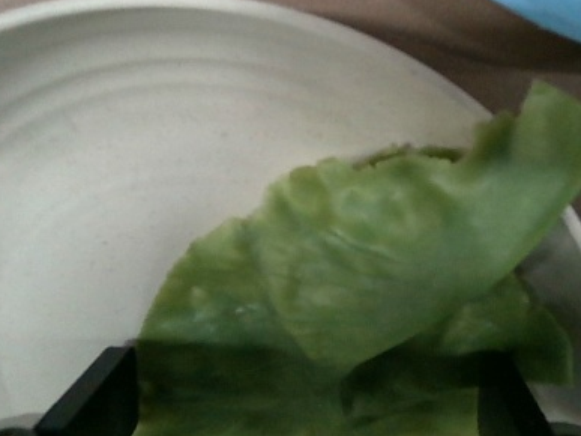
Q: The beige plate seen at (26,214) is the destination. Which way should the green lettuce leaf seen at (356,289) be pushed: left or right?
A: Left
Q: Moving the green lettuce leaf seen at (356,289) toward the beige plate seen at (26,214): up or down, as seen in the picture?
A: Up
